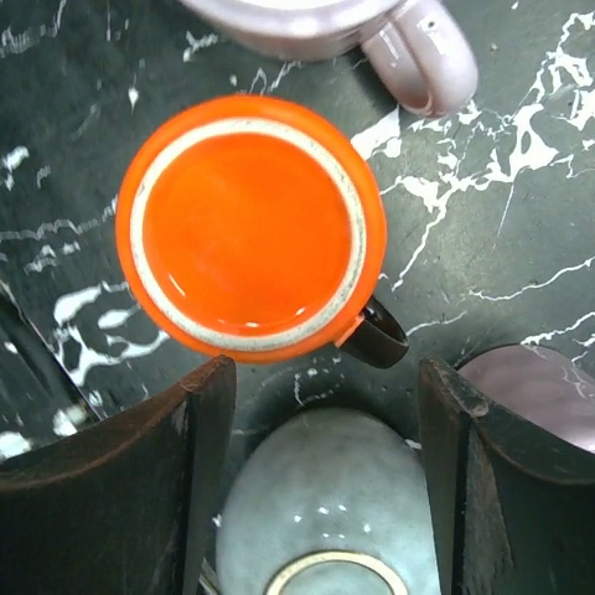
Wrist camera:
Prompt: Compared with the black handle at 378,343, does the orange mug at 251,217 have more room between it and the photo's bottom edge?
Response: yes

Prompt: Suppose the black handle at 378,343 is to be moved into the orange mug at 251,217's column of the photo. Is the needed shift toward the left?
Response: yes

